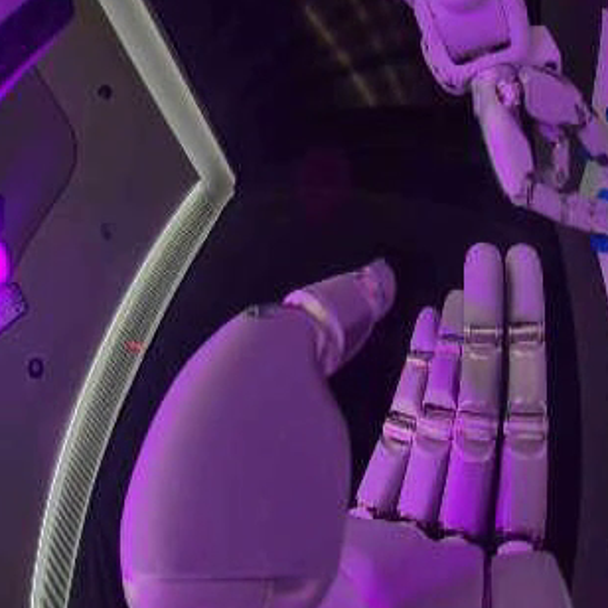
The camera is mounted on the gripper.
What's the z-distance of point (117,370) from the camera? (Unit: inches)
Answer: 40.3 inches
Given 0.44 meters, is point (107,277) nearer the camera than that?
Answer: No
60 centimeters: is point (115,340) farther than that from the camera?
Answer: Yes
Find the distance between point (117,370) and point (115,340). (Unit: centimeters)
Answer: 10.5 centimeters
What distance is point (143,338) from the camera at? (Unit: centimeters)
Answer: 114.9 centimeters
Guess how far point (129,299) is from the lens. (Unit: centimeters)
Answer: 112.5 centimeters
